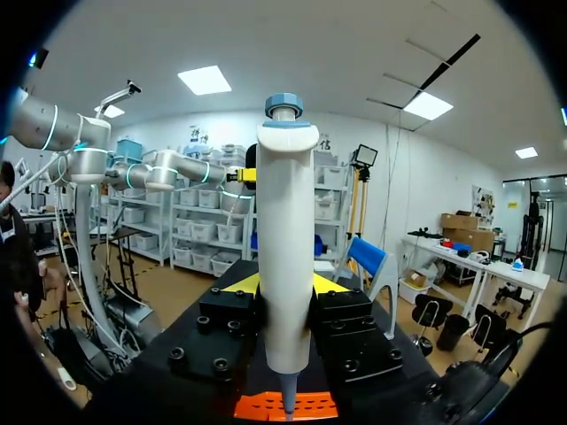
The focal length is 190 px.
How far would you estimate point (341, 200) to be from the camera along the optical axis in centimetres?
254.2

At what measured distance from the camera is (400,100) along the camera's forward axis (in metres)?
1.896

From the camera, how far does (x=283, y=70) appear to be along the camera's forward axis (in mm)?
1741

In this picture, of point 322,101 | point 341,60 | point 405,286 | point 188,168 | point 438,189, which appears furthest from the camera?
point 438,189

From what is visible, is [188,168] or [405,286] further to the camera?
[405,286]

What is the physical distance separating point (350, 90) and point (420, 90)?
0.945 m

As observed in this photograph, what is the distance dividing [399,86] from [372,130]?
3.552 ft

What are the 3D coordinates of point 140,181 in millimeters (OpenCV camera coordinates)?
(-671, -115, 655)

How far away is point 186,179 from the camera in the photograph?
8.848 feet

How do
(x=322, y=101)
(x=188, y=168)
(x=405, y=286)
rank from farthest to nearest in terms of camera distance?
(x=322, y=101), (x=405, y=286), (x=188, y=168)

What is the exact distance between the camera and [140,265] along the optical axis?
207.8cm

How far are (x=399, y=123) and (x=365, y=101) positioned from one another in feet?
2.919

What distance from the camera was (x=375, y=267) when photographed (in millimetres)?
425

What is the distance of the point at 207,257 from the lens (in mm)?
2196

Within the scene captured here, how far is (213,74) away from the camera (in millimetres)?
1739

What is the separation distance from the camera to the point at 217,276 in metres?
2.145

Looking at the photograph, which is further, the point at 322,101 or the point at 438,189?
the point at 438,189

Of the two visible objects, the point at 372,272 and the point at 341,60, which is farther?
the point at 341,60

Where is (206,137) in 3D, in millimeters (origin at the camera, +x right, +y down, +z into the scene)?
(-1351, -1166, 2782)

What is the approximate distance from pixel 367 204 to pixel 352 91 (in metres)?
1.662

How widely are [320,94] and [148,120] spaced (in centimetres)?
347.5

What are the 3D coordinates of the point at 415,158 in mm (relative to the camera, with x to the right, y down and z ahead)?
(2236, -844, 2643)

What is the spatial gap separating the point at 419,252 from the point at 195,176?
335.8 centimetres
